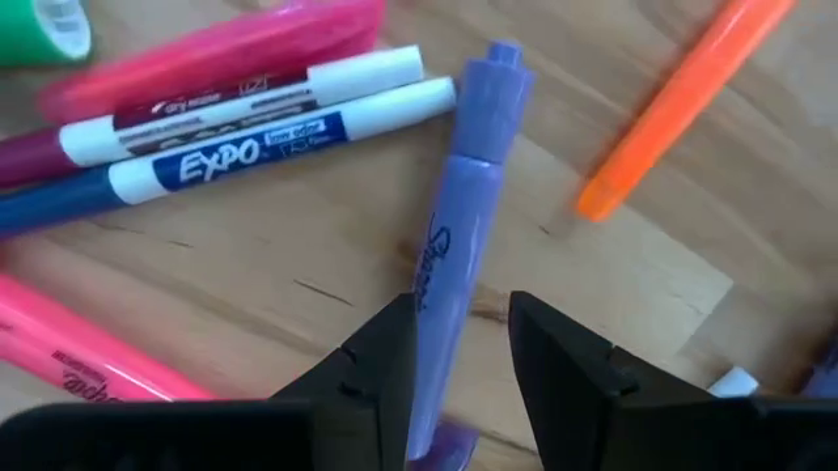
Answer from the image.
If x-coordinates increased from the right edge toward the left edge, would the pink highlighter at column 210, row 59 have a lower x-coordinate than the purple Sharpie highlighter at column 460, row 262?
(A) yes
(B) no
(B) no
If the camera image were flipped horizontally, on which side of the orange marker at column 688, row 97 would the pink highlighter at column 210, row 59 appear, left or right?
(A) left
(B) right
(B) right
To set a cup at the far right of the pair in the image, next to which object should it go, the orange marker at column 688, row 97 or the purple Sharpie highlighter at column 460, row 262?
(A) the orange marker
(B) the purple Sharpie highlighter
(A) the orange marker
